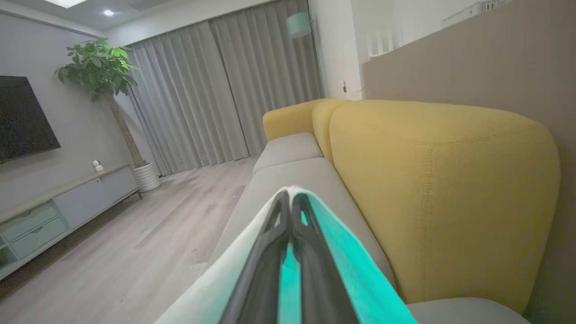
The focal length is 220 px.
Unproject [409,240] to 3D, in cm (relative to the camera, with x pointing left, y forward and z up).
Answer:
(-28.4, 51.7, -14.1)

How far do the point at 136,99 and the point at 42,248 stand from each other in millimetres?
2538

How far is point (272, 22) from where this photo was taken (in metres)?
3.155

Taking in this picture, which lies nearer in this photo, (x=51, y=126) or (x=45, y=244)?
(x=45, y=244)

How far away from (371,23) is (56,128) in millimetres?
3165

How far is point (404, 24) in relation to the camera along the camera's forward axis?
4.366 feet

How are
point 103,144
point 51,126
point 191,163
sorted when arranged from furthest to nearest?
point 191,163
point 103,144
point 51,126

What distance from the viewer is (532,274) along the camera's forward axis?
19.28 inches

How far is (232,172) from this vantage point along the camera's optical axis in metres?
3.133

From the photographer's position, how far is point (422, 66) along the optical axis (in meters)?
0.836

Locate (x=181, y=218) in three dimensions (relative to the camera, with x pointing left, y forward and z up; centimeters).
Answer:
(97.9, 201.8, -34.8)

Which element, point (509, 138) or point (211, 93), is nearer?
point (509, 138)

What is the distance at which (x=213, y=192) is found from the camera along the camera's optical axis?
2.469 m

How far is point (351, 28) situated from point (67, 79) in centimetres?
312.2

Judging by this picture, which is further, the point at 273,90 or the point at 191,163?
the point at 191,163

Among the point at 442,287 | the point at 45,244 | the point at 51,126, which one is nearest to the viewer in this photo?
the point at 442,287

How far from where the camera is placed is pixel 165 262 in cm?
141.6

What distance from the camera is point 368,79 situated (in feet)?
4.735

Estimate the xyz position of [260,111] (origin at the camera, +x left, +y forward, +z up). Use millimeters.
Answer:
(446, 3580, 1107)

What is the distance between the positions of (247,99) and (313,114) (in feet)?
5.066

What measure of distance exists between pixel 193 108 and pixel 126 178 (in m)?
1.497

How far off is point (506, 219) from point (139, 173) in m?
3.580

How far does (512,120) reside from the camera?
1.331 ft
